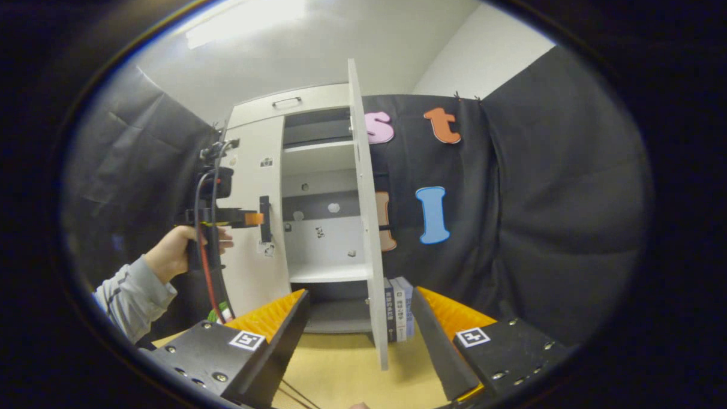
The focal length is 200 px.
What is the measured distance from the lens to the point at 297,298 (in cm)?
13.2

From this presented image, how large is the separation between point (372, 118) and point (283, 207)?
2.238 ft

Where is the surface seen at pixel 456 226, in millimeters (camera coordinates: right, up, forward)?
(464, -124, 874)

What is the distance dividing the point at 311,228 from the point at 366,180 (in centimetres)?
57.0

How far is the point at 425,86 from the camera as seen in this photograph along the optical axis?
65.64 inches

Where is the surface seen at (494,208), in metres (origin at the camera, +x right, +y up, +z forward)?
(0.718, -0.016, 0.876)

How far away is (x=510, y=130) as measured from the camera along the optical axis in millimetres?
766

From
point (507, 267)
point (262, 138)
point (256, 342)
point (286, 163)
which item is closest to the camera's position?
point (256, 342)

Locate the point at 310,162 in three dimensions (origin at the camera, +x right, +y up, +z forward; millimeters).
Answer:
(-193, 177, 669)

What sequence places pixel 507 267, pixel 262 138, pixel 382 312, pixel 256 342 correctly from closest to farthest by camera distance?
1. pixel 256 342
2. pixel 382 312
3. pixel 262 138
4. pixel 507 267

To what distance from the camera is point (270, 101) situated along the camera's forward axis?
0.553 meters

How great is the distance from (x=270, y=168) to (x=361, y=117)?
343 mm

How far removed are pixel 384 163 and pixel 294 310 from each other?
2.832 ft

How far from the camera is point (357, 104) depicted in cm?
30.2

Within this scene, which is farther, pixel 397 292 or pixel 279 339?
pixel 397 292

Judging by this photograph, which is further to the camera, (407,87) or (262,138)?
(407,87)

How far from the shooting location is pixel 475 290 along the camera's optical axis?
2.783 feet

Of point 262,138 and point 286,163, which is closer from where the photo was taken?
point 262,138

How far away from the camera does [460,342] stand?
0.205 feet

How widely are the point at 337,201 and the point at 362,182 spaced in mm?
512

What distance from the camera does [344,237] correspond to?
77.6cm

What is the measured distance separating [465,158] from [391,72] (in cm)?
160.7

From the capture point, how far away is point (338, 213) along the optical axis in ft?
2.585
